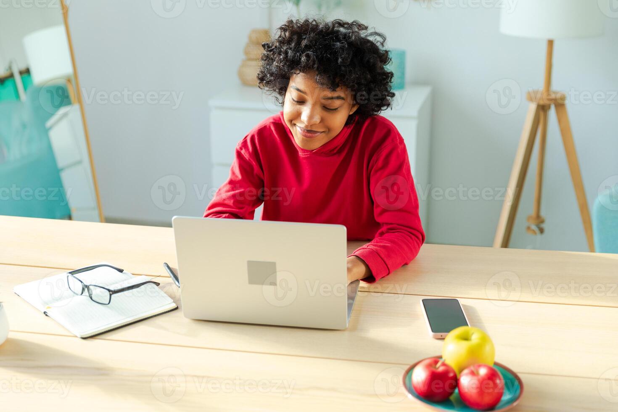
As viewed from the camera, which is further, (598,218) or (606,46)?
(606,46)

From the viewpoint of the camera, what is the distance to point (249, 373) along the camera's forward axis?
103 cm

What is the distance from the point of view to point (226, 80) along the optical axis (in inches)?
125

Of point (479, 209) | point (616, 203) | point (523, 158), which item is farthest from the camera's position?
point (479, 209)

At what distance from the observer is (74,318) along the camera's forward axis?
1.19m

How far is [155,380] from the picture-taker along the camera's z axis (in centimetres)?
101

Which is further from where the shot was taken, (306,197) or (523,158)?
(523,158)

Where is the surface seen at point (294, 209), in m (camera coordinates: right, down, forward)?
(-0.04, 0.01, 1.67)

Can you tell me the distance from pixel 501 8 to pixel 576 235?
1111 mm

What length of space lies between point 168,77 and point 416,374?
8.50 feet

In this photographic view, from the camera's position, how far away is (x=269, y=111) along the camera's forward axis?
8.87 ft

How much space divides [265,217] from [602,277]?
2.64 feet

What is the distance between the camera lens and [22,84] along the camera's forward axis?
2.67m

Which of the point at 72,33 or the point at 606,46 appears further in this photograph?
the point at 72,33

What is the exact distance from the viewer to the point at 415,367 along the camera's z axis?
102cm

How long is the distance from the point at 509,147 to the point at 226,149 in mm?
1292

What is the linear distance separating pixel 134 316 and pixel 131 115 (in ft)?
7.70

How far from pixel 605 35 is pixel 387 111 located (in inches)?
39.4

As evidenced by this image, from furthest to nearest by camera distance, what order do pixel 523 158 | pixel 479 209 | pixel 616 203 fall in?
pixel 479 209, pixel 523 158, pixel 616 203

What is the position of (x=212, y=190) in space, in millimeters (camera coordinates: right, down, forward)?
(-497, -79, 3324)

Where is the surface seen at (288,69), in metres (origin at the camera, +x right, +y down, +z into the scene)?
(-0.05, -0.32, 1.51)

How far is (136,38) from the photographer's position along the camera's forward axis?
10.6 feet

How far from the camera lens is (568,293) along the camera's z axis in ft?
4.25
